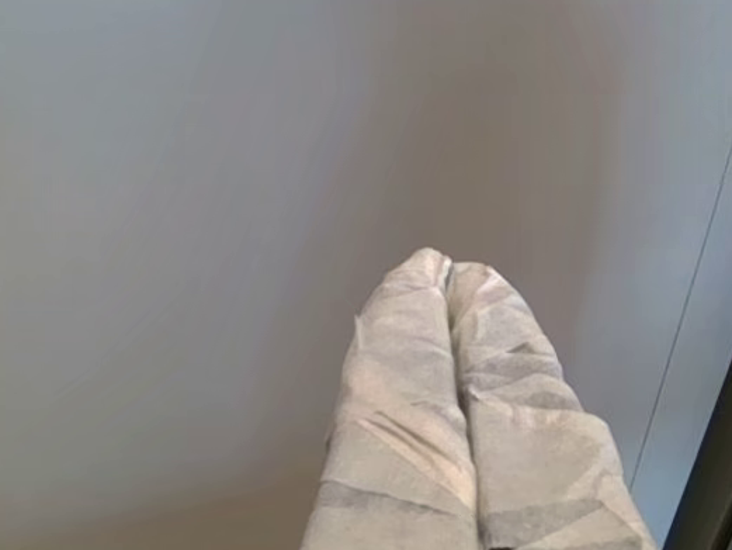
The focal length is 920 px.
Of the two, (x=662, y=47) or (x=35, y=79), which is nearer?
(x=35, y=79)

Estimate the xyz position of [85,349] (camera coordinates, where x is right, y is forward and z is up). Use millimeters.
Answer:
(-129, 421, -34)

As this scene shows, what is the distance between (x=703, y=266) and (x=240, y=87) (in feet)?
1.18

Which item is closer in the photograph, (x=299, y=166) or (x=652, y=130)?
(x=299, y=166)

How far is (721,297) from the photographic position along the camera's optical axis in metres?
0.64

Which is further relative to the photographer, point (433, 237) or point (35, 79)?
point (433, 237)

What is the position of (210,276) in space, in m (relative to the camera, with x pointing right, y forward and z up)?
(-0.072, 0.428, -0.001)

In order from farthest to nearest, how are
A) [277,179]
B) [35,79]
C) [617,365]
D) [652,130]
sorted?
[617,365], [652,130], [277,179], [35,79]

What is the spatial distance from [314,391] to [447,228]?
11.5cm

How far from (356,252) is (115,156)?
13.3cm

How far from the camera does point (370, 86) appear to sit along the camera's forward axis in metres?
0.41

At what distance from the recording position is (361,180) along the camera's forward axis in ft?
1.43

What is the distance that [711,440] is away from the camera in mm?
802

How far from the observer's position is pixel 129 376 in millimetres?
443

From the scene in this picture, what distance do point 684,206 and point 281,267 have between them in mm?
262

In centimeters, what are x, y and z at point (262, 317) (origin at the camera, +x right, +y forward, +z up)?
(-5.2, 45.8, -2.1)

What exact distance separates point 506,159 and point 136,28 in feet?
0.66

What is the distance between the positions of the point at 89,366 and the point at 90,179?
9.9 centimetres

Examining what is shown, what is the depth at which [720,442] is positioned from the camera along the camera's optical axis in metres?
0.79

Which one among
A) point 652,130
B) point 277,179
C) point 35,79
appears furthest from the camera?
point 652,130

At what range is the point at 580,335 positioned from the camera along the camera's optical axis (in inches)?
23.08

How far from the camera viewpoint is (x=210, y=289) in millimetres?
433

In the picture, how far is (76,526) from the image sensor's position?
1.592 feet
